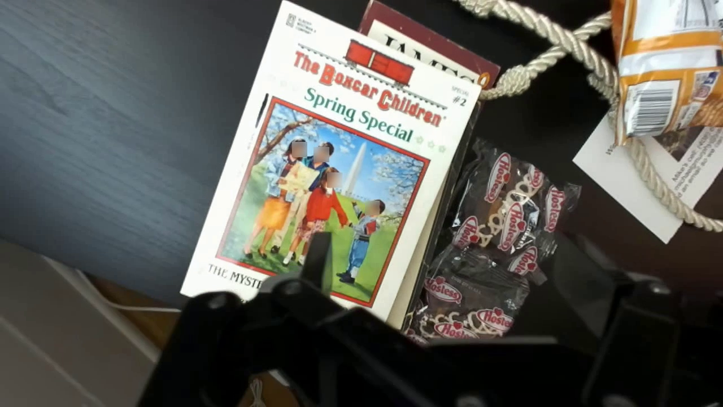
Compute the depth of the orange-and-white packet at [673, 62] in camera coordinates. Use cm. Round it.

About 27 cm

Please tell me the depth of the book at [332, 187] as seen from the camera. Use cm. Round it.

About 27 cm

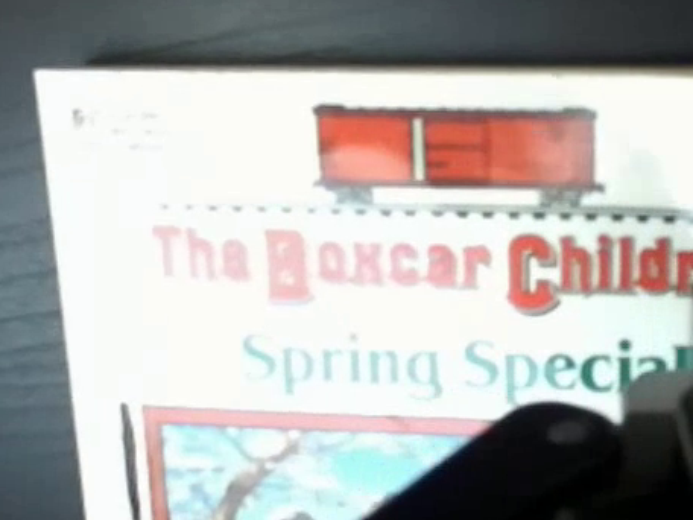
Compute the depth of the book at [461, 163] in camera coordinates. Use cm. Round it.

About 18 cm

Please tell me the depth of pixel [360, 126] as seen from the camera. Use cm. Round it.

About 18 cm

